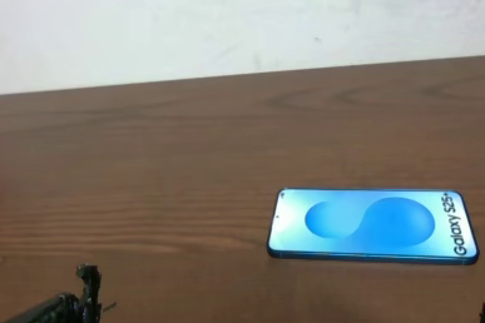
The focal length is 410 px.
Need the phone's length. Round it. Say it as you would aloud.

sixteen centimetres

